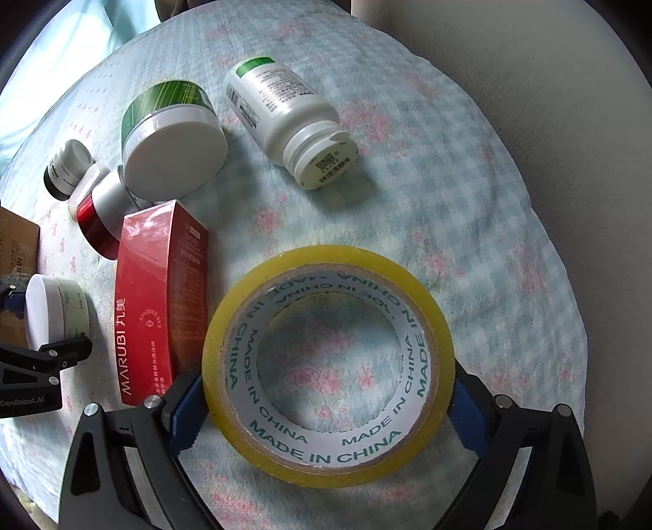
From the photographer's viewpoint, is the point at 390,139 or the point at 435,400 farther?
the point at 390,139

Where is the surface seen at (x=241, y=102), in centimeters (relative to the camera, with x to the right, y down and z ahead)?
(-4.8, -9.9, 10.9)

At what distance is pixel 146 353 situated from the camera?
7.4 centimetres

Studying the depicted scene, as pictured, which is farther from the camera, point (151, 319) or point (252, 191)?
point (252, 191)

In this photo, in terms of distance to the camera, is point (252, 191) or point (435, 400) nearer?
point (435, 400)

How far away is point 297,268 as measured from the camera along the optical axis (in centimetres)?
8.8

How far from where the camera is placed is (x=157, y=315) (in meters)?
0.078

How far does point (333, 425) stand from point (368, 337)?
4.5 centimetres

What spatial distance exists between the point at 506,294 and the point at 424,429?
8.6 cm

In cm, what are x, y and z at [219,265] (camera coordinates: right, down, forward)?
(-5.4, -0.7, 11.8)

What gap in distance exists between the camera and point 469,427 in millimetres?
67

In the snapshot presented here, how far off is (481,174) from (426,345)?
11.6 centimetres

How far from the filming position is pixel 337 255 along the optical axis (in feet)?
0.289

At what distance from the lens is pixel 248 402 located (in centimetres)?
8.9

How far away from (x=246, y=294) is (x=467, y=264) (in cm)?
10.7

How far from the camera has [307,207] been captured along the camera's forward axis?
12.2 cm

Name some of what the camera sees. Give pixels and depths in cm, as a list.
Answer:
- yellow tape roll (328, 362): 10.7 cm

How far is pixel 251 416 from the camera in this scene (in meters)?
0.085
